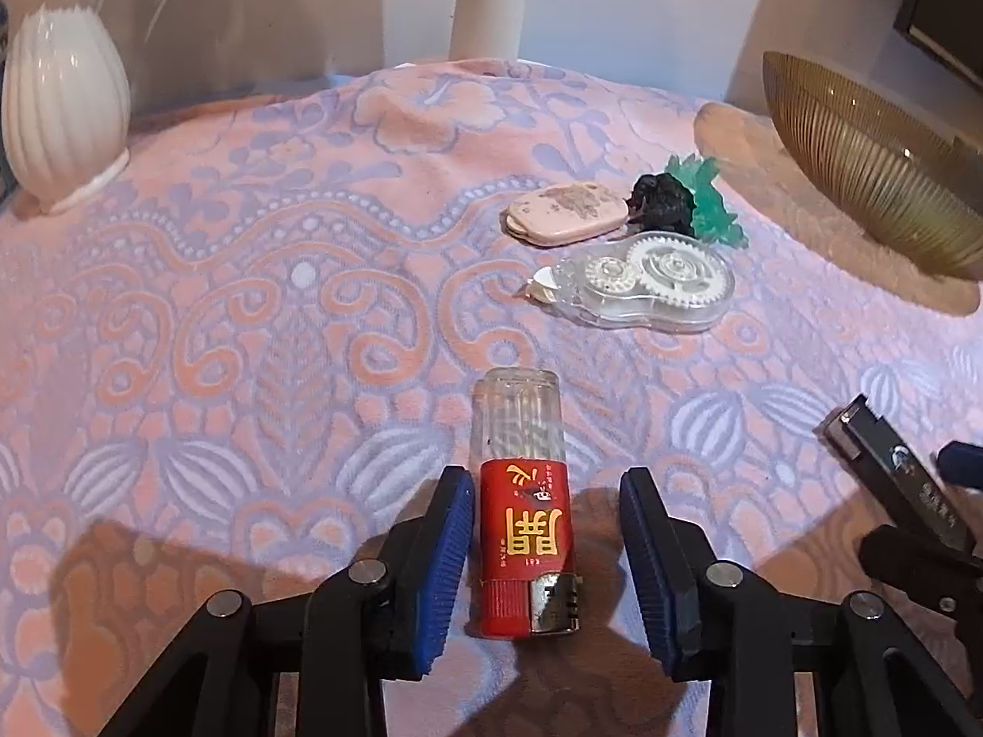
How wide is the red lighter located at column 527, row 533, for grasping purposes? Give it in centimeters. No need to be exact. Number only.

2

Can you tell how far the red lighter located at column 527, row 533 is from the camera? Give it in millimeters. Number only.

108

